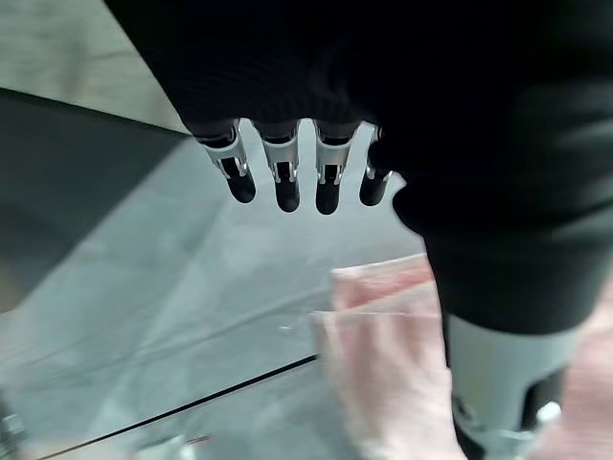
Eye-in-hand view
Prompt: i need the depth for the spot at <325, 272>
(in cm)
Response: Depth: 30.0 centimeters.

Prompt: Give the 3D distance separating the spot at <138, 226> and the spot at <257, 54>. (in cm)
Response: Somewhere around 36.9 centimeters.

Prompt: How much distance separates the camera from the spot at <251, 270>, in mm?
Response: That's 329 millimeters.

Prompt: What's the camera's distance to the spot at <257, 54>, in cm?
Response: Looks like 6.4 centimeters.

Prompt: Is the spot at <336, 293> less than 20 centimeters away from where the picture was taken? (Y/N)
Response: N

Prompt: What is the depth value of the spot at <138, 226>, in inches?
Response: I'd estimate 14.6 inches.

